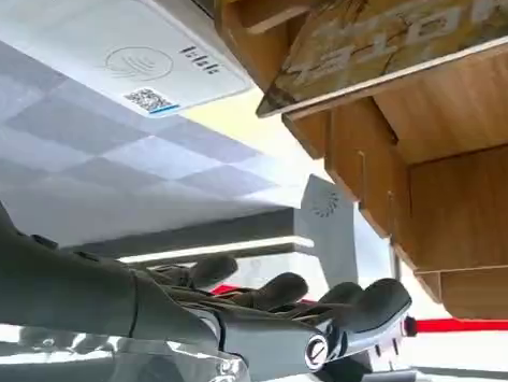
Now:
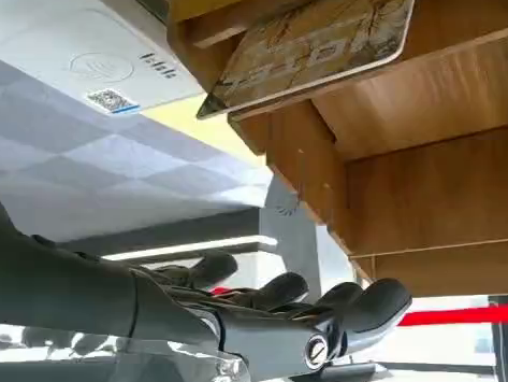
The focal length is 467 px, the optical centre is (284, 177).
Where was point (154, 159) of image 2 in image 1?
[189, 160]
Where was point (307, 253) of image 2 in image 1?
[345, 255]
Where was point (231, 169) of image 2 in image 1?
[267, 170]
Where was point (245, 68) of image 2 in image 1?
[314, 53]
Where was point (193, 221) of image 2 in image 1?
[228, 221]
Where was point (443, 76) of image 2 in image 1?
out of view
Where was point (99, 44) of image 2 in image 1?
[136, 38]
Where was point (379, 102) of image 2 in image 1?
[451, 97]
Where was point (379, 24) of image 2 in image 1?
out of view
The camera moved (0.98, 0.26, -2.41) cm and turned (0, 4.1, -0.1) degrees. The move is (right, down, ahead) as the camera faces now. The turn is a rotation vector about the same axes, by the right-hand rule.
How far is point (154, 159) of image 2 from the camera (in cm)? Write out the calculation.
Match in image 1: (189, 160)
Lens distortion: small
Corrected for the turn = (189, 160) rotated by (0, -4.1, 0.1) degrees = (154, 160)
Parallax in y = 160 − 159 = 1 px, too small to triangulate
Estimated depth ≈ 253.7 cm
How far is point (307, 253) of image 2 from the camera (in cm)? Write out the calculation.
Match in image 1: (345, 255)
Lens distortion: small
Corrected for the turn = (345, 255) rotated by (0, -4.1, 0.1) degrees = (311, 255)
Parallax in x = 311 − 307 = 4 px, too small to triangulate
Estimated depth ≈ 134.7 cm
